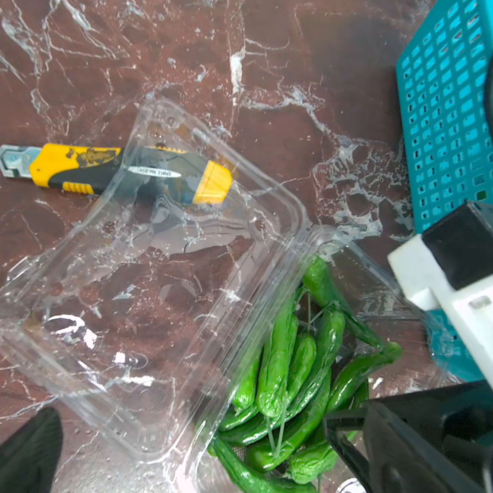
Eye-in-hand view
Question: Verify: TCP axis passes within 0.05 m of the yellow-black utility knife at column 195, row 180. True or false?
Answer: True.

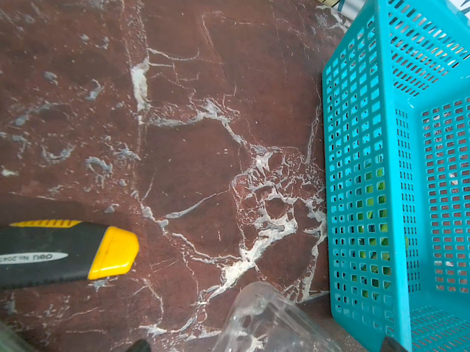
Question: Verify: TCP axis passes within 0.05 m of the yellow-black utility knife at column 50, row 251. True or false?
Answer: False.

